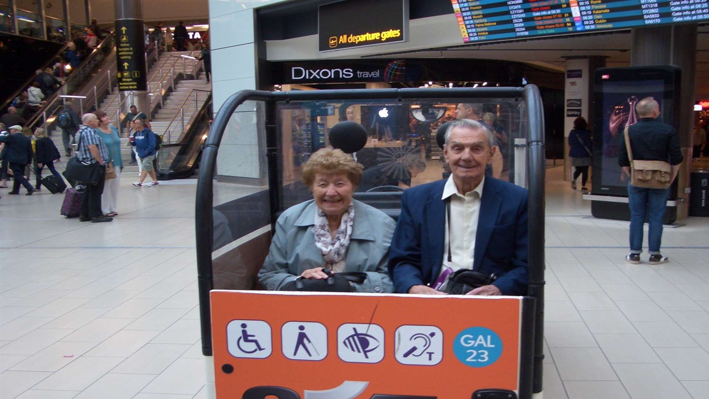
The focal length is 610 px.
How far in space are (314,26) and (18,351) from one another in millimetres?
8445

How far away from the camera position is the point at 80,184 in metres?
9.01

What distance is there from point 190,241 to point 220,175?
5.28 m

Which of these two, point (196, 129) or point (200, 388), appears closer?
point (200, 388)

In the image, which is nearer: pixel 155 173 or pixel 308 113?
pixel 308 113

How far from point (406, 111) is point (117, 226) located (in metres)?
6.66

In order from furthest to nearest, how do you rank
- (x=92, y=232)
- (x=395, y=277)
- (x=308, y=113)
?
(x=92, y=232) > (x=308, y=113) > (x=395, y=277)

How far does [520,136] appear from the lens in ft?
9.89

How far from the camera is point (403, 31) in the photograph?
30.7 feet

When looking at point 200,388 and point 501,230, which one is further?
point 200,388

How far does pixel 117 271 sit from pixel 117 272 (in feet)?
0.10

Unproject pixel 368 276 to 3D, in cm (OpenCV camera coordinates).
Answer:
(6, 34, 274)

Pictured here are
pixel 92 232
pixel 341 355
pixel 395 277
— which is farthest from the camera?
pixel 92 232

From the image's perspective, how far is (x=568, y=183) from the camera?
13.4m

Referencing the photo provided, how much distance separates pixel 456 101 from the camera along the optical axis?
3.17 m

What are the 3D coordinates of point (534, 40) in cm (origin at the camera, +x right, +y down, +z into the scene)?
(257, -227, 877)

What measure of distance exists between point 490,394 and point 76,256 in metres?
5.95

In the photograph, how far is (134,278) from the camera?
19.4ft

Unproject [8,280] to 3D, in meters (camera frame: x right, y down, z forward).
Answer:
(-3.33, 0.78, 5.91)

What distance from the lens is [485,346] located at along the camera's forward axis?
2.07m

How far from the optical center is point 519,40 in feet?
26.5

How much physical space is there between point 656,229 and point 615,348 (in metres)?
2.42

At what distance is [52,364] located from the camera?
384 cm
